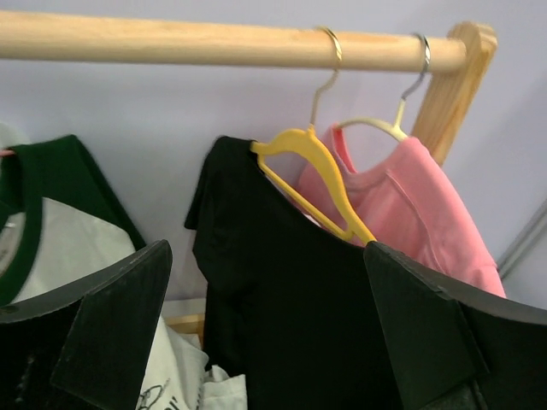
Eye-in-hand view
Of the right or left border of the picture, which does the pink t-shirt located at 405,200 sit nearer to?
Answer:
Right.
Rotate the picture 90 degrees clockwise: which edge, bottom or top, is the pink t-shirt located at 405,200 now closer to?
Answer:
Bottom.
